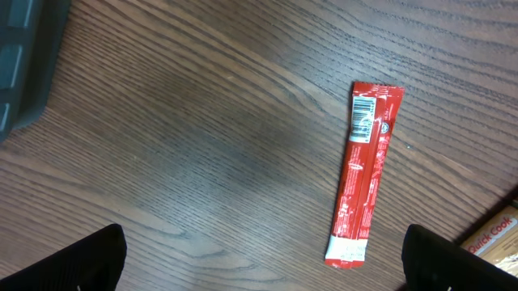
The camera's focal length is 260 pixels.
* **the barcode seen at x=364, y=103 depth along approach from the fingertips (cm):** 11
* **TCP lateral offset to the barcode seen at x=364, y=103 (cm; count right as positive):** 8
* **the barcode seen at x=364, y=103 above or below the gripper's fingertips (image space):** above
